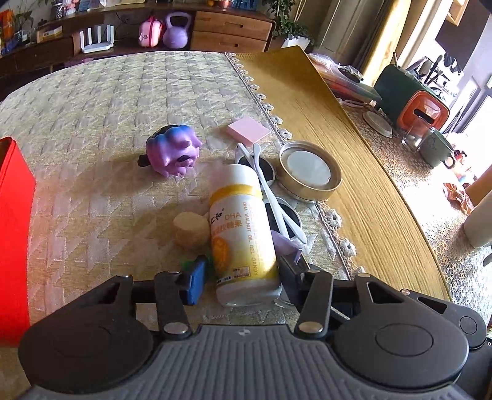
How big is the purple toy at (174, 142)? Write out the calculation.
Actual size ≈ 4.9 cm
Edges: (161, 174), (182, 124)
Size in the image = sqrt((182 - 161)^2 + (174 - 124)^2) = 54 px
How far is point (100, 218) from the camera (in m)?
0.177
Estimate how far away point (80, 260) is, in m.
0.151
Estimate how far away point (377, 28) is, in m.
0.959
